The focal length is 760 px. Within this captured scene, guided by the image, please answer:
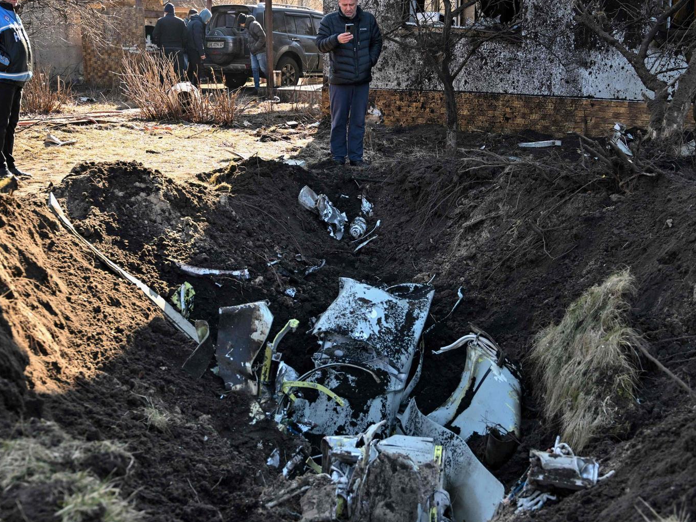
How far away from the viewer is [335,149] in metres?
8.28

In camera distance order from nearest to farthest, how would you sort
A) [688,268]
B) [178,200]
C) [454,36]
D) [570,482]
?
[570,482] < [688,268] < [178,200] < [454,36]

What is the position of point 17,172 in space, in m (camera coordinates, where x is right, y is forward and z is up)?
(-3.05, 7.11, 0.82)

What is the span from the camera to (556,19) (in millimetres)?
9391

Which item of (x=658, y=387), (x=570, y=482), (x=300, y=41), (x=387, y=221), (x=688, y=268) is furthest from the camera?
(x=300, y=41)

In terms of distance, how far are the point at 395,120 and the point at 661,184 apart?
612 centimetres

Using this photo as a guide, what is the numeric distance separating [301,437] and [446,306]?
5.45ft

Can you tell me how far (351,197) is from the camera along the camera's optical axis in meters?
7.19

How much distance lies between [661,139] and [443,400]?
3291mm

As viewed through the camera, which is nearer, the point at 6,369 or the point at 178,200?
the point at 6,369

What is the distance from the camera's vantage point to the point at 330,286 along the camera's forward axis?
17.9 feet

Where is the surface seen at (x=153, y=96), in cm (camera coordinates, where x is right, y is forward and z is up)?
(-303, 1188, 256)

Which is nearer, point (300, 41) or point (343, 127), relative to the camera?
point (343, 127)

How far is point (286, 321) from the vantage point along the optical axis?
194 inches

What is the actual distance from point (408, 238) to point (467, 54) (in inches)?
179

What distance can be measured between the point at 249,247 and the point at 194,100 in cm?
679

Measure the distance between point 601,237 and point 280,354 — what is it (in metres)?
2.20

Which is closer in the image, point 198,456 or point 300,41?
point 198,456

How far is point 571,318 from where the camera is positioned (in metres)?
4.20

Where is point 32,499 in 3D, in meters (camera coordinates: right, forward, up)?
(-0.93, 2.31, -0.70)

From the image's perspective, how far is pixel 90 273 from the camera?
14.7 feet

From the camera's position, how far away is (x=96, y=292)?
432 centimetres

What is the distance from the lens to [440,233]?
6201 millimetres
